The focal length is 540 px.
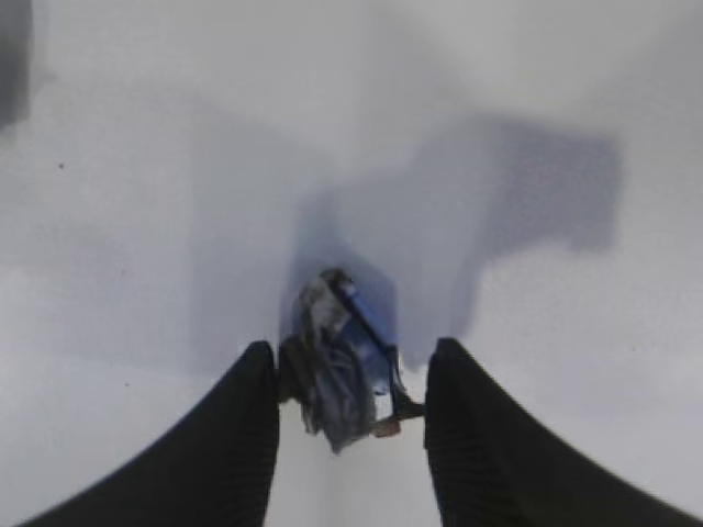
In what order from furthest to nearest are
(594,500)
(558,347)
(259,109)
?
1. (558,347)
2. (259,109)
3. (594,500)

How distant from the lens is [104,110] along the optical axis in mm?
113

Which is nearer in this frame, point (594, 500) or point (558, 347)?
point (594, 500)

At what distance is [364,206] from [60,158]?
0.214 ft

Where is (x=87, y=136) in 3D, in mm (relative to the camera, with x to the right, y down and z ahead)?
(-56, -22, 114)

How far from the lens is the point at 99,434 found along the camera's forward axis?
0.134 metres

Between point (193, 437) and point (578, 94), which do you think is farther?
point (578, 94)

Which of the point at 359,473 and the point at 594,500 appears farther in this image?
the point at 359,473

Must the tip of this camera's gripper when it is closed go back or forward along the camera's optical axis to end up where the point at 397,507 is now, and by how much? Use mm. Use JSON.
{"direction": "forward", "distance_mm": 24}

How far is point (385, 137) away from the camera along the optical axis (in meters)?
0.118

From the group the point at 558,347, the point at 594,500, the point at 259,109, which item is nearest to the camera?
the point at 594,500

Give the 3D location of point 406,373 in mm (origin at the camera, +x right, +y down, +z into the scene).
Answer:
(13, 33, 134)

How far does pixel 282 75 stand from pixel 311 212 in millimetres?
30

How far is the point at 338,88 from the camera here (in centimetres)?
11.4

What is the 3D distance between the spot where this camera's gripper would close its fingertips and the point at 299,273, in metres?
0.022

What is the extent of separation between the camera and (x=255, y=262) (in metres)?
0.124

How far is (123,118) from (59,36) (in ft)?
0.062

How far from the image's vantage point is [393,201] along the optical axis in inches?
4.79

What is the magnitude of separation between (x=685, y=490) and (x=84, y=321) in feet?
0.535

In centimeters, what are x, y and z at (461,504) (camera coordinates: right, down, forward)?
(1.8, 4.4, 9.0)

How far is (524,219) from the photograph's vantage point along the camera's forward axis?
0.125m

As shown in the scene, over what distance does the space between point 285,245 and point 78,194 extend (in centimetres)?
4.5

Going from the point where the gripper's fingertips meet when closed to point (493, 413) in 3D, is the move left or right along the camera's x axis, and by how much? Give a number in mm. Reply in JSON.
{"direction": "right", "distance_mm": 23}

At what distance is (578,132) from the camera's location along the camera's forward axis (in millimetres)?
120

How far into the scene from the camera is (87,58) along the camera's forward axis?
110mm

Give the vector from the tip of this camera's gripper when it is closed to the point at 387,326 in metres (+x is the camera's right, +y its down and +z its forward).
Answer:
(0.009, -0.005, 0.009)
